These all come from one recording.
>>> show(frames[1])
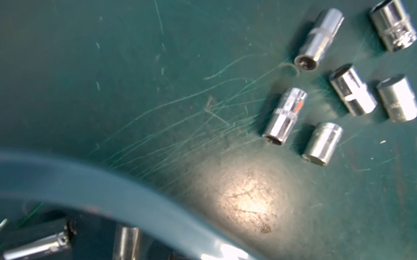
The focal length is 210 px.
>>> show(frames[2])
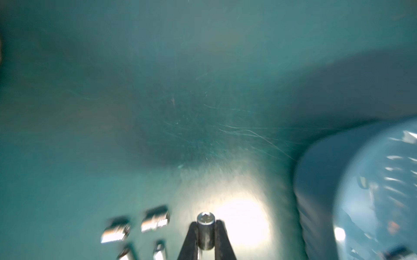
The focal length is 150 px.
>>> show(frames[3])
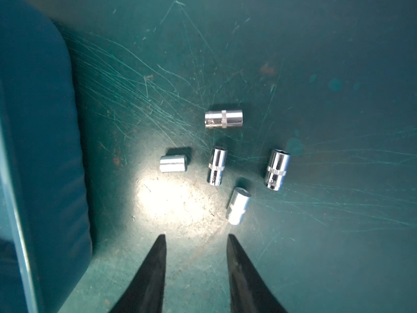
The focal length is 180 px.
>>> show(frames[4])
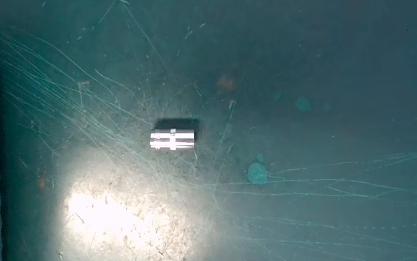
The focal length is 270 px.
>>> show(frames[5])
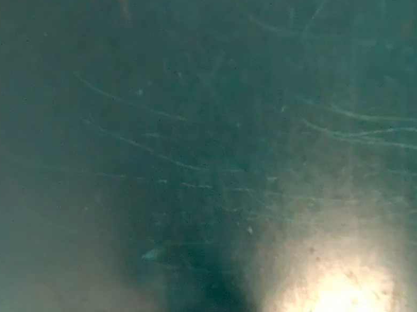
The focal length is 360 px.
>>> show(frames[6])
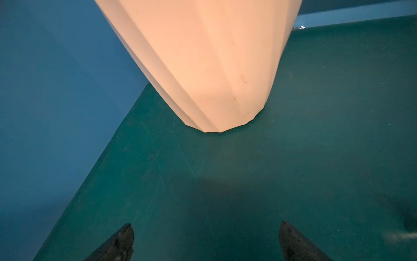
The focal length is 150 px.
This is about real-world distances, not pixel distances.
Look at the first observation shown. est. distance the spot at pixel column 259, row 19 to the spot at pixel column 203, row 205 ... 0.088 m
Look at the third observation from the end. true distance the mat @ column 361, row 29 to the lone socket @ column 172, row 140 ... 0.116 m
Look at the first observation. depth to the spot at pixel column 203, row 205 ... 0.100 m
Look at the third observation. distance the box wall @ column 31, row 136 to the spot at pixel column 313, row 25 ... 0.182 m
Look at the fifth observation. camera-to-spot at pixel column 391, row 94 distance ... 0.088 m
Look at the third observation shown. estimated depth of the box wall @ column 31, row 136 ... 0.087 m
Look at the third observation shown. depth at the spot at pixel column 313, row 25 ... 0.119 m
